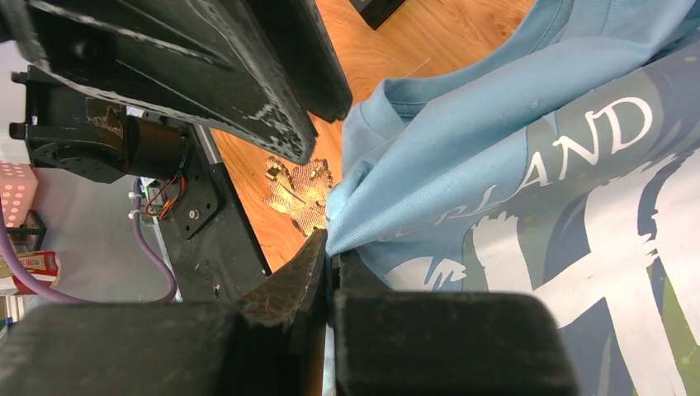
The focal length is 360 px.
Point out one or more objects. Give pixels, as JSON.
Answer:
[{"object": "brooch", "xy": [301, 193]}]

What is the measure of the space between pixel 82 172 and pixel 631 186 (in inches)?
15.83

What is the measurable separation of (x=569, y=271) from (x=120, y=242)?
505mm

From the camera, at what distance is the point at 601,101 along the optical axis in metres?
0.116

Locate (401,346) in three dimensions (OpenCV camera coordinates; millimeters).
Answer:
(5, 13, 31)

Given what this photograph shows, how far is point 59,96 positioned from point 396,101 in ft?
0.910

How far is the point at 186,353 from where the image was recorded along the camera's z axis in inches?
1.23

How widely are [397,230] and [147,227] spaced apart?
1.363 feet

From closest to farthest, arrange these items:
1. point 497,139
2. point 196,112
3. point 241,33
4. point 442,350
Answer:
1. point 442,350
2. point 241,33
3. point 196,112
4. point 497,139

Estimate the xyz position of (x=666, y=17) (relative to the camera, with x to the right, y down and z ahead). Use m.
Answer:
(0.141, -0.078, 0.155)

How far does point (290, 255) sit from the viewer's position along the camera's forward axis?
318 millimetres

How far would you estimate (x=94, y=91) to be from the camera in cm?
10.5

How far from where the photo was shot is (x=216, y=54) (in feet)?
0.316

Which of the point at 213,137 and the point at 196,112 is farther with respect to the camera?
the point at 213,137

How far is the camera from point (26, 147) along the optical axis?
0.908ft

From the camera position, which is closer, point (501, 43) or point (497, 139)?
point (497, 139)

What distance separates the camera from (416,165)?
0.122m

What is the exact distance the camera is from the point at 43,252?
54.8 cm
